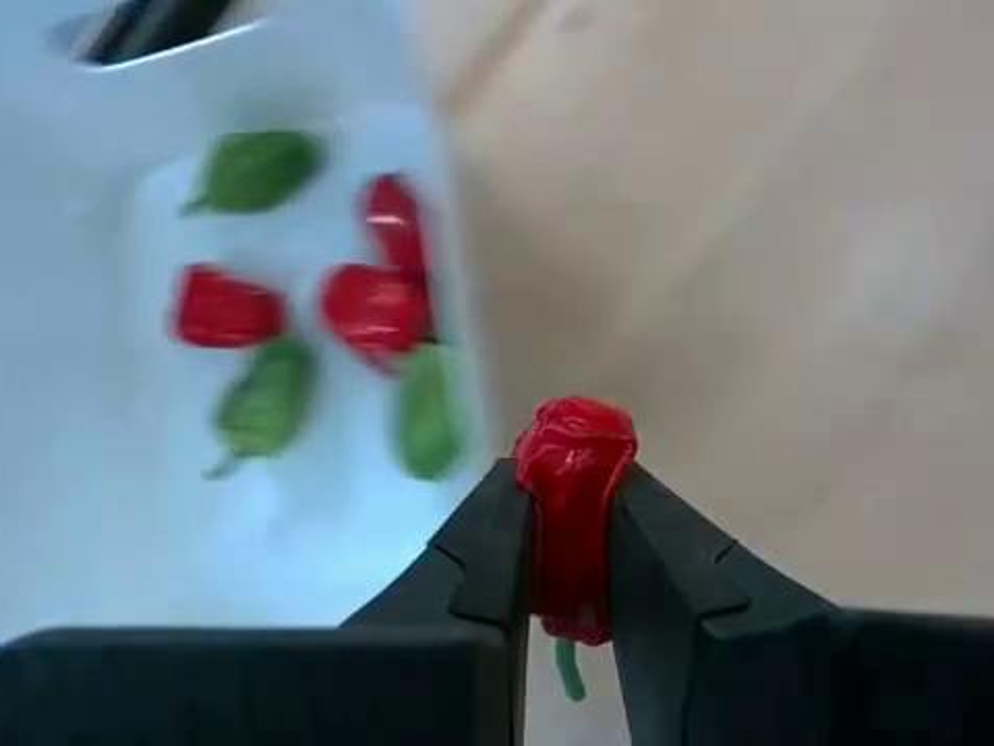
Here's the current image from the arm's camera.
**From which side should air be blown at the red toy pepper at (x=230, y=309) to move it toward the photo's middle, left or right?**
left

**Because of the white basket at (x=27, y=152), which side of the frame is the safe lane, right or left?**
right

